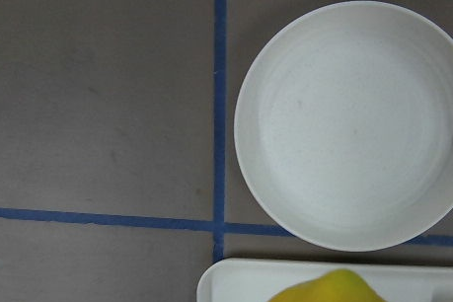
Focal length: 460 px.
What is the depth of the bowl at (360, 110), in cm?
35.8
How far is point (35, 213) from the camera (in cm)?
41.6
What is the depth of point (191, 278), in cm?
42.6
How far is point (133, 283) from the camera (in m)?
0.43
